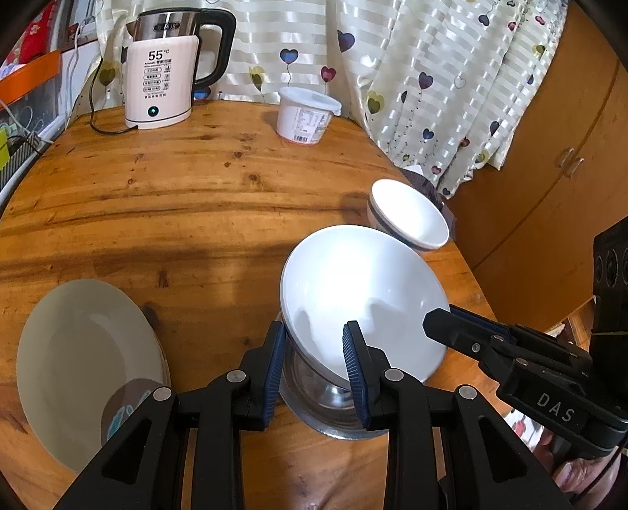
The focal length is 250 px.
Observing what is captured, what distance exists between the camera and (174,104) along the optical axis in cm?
33.8

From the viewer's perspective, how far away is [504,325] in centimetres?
12.8

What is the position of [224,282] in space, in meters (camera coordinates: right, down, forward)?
(-0.082, 0.025, 0.216)

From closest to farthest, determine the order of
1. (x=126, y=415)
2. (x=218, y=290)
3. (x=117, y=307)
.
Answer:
(x=126, y=415) → (x=117, y=307) → (x=218, y=290)

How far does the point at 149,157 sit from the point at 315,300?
334mm

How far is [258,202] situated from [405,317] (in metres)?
0.216

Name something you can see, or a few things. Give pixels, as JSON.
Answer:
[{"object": "steel bowl", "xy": [326, 402]}]

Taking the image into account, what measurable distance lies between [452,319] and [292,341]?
0.298ft

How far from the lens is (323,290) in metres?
0.159

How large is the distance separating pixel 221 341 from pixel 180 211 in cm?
15.6

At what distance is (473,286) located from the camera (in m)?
0.335

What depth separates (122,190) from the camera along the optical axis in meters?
0.239

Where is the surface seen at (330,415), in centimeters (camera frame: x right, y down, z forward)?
(1.1, 10.1, 13.3)

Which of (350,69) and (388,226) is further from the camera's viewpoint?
(350,69)

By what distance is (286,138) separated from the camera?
1.389 feet

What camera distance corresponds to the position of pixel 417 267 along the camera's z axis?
0.170 metres

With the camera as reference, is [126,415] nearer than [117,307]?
Yes

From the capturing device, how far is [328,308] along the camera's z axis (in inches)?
6.25
